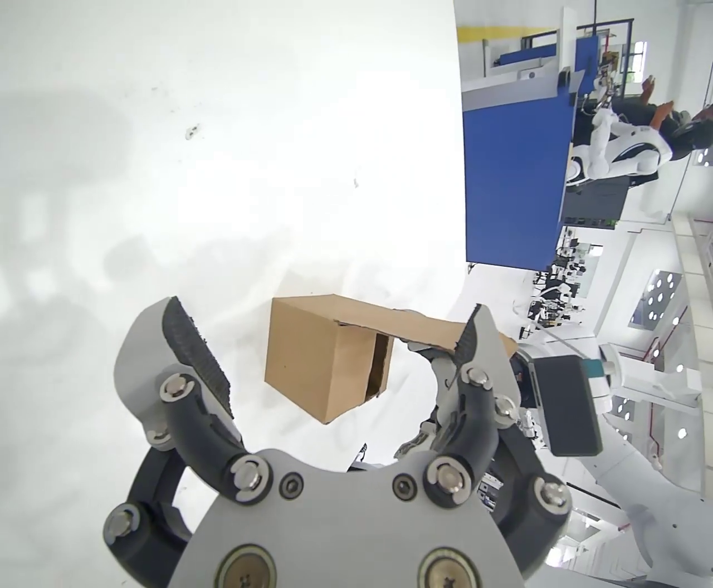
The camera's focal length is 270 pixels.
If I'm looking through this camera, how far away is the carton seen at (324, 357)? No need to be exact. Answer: Depth: 19 cm.
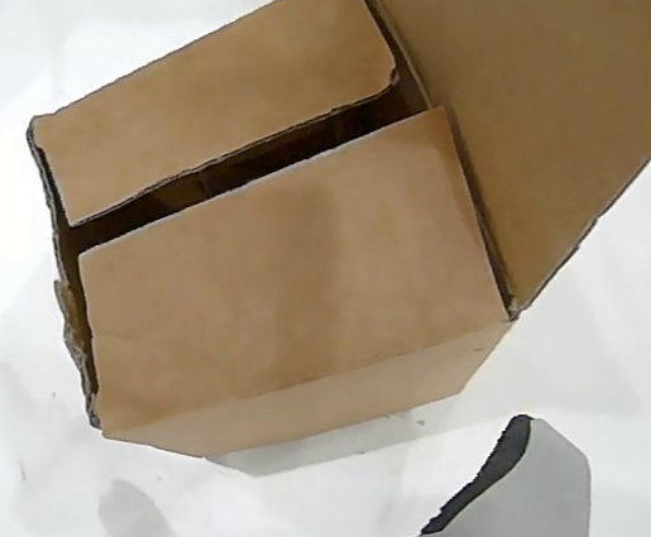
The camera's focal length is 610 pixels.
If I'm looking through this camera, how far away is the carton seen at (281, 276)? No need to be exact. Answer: Depth: 13 cm.
